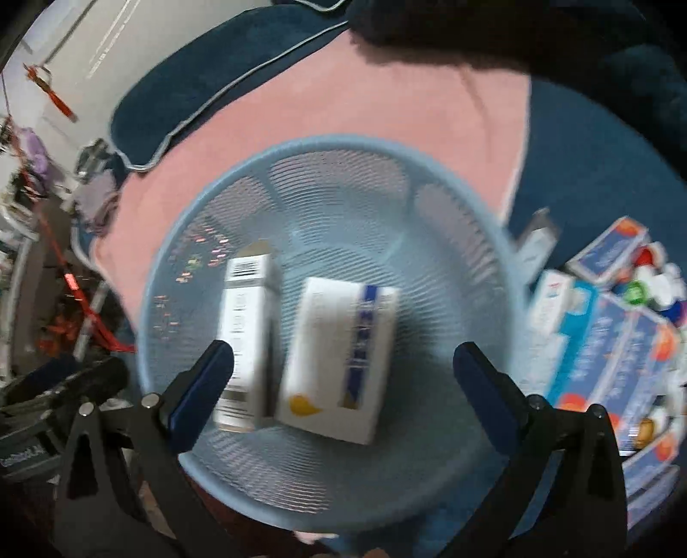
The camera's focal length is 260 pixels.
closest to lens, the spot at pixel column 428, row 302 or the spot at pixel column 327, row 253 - the spot at pixel column 428, row 302
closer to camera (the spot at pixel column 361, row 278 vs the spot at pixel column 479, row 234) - the spot at pixel column 479, row 234
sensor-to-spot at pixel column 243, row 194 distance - 205 mm
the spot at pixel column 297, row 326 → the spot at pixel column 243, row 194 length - 119 mm
